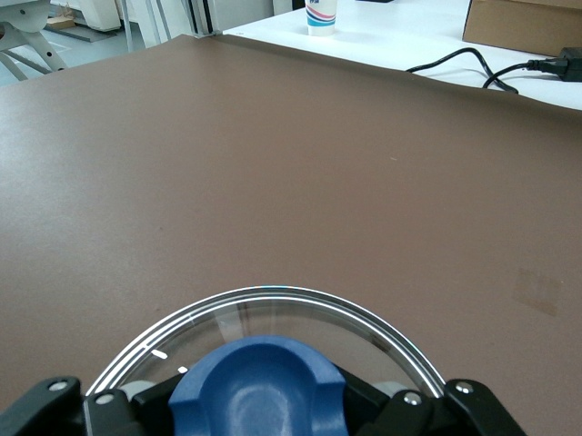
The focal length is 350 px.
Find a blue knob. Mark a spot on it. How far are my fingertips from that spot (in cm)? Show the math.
Where the fingertips would meet: pixel (271, 355), depth ≈ 16.4 cm
Blue knob: pixel (256, 386), depth ≈ 12.3 cm
Forward = object depth − fingertip depth = 12.3 − 16.4 = -4.1 cm
Right of the fingertips ≈ -0.3 cm
Down from the fingertips ≈ -0.5 cm
Total distance = √(forward² + right² + down²) = √((-4.1)² + (-0.3)² + (-0.5)²) = 4.1 cm
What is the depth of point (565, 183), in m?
0.284
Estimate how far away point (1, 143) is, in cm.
37.9
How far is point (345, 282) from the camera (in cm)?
22.1
